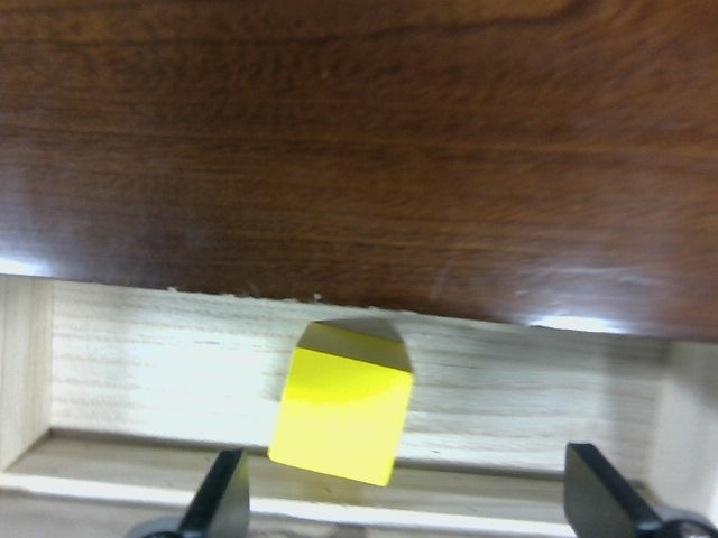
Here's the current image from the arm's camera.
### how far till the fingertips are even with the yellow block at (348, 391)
0.053 meters

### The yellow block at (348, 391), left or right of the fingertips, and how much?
0.018 meters to the left

